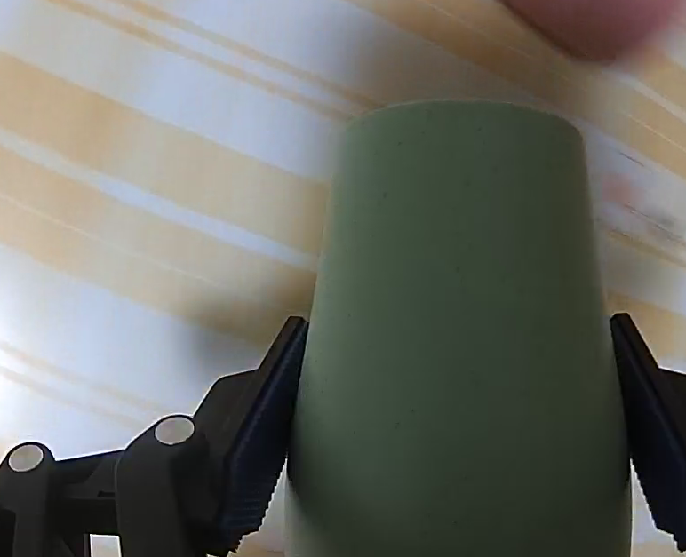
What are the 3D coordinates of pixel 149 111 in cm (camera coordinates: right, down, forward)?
(-5.5, -4.3, 13.9)

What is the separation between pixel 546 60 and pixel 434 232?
121mm

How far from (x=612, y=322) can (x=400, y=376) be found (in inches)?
1.93

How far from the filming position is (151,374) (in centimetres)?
14.5

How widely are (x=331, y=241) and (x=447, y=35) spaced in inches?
3.86

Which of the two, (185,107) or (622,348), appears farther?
(185,107)

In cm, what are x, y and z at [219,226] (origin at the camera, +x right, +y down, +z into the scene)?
(-3.4, -1.3, 14.7)

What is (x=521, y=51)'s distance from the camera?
166 millimetres

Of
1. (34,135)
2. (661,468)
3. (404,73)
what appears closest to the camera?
(661,468)

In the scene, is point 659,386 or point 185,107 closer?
point 659,386

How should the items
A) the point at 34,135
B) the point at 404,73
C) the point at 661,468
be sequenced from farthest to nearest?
1. the point at 404,73
2. the point at 34,135
3. the point at 661,468

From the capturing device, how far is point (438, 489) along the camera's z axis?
0.075m

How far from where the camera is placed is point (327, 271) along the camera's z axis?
0.321 ft

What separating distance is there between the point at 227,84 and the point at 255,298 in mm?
59

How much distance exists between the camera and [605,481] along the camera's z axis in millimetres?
78

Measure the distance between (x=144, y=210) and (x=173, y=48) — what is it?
1.78 inches

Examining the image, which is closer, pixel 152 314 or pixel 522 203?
pixel 522 203

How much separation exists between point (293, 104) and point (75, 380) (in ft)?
0.330

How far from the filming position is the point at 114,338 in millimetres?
142

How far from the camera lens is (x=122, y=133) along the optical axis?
0.453 ft

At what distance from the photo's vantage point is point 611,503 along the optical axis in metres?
0.078

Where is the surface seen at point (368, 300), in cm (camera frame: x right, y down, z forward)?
(0.4, 0.4, 8.8)

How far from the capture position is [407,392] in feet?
0.263
